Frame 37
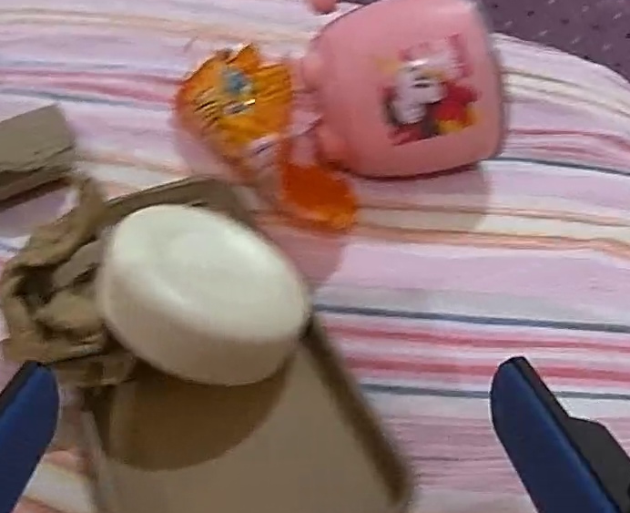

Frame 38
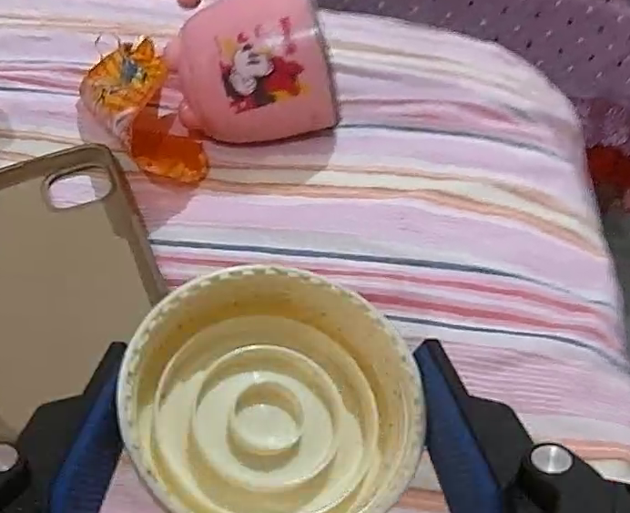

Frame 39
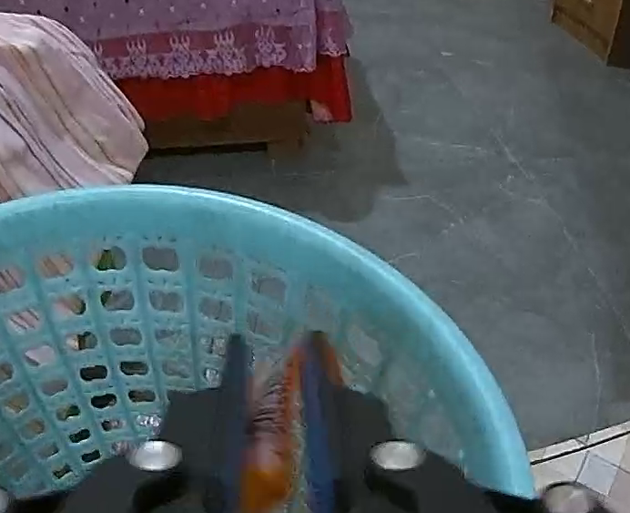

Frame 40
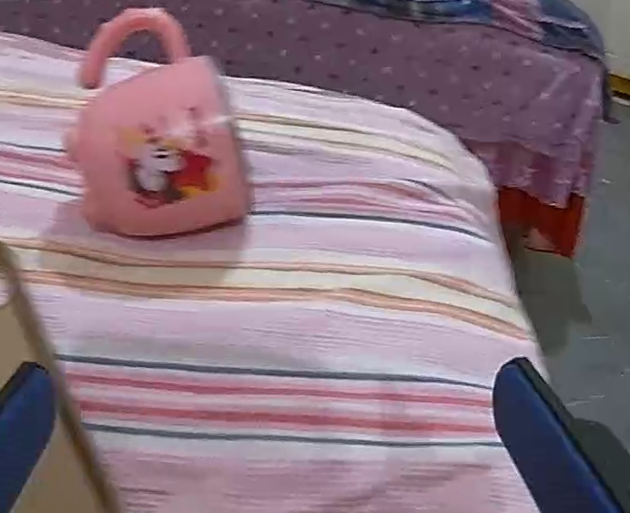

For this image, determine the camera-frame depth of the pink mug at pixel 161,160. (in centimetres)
21.7 centimetres

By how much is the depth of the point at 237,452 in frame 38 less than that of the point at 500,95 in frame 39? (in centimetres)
125.9 centimetres

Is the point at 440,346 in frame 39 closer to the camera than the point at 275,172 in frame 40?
Yes

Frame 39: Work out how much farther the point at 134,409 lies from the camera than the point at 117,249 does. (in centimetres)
5.5 centimetres

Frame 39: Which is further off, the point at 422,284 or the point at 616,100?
The point at 616,100

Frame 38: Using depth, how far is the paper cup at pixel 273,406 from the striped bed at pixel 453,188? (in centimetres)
16.7 centimetres

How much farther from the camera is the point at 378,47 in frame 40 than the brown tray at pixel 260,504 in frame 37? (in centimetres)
62.5 centimetres

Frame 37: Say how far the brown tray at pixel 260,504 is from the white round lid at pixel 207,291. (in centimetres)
5.8 centimetres

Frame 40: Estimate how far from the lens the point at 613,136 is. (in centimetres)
180.2 centimetres

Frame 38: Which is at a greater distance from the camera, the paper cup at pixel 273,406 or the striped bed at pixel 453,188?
The striped bed

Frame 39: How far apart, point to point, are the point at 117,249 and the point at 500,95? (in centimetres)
132.9 centimetres

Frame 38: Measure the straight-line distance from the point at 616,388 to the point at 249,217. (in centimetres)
16.3 centimetres

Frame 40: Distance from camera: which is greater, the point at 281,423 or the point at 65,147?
The point at 65,147

